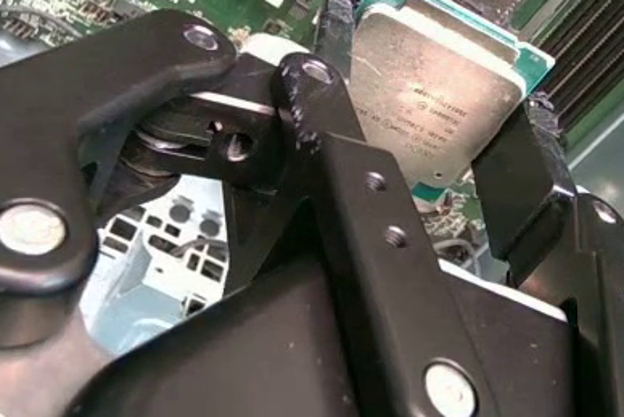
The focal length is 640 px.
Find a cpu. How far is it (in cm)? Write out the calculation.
Location: (438, 94)
Endpoints: (352, 46), (495, 133)
Apparent size = sqrt((495 - 352)^2 + (133 - 46)^2) = 167 px
Physical size: about 4.0 cm
Depth = focal length * physical size / apparent size = 640 * 4.0 / 167 = 15.3 cm
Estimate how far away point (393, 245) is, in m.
0.079
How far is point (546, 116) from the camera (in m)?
0.149
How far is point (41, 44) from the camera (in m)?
0.277
